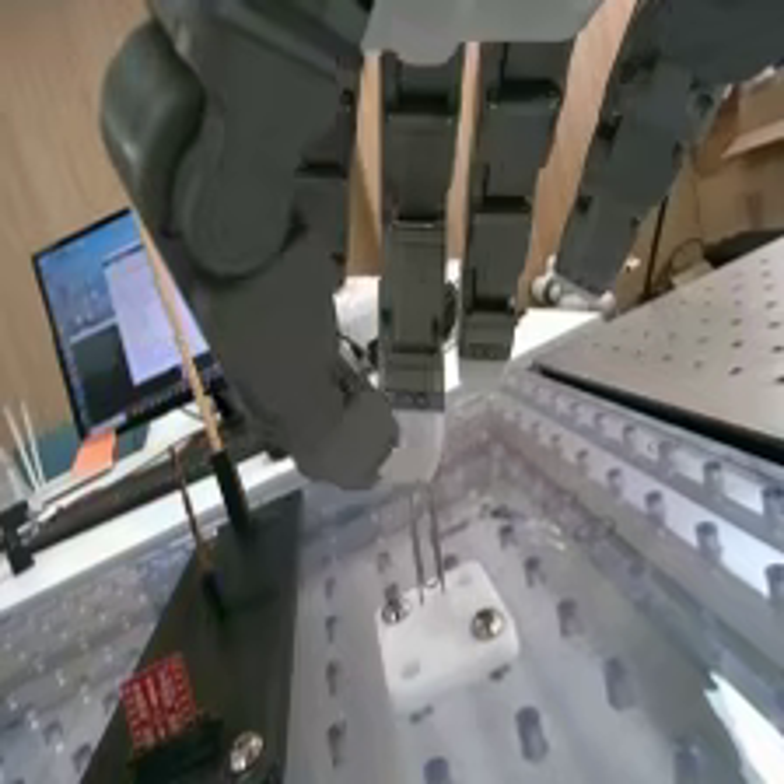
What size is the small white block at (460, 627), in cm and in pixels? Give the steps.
Actual size: about 3.9 cm
Opposite edges: (384, 666), (503, 606)
Apparent size = sqrt((503 - 384)^2 + (666 - 606)^2) = 133 px
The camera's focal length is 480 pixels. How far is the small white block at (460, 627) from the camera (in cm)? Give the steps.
Depth = focal length * actual size / apparent size = 480 * 3.9 / 133 = 14.1 cm
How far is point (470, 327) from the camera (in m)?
0.163
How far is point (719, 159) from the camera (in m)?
2.733
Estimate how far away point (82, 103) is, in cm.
247.4
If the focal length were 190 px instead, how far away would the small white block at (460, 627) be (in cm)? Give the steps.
Depth = focal length * actual size / apparent size = 190 * 3.9 / 133 = 5.6 cm
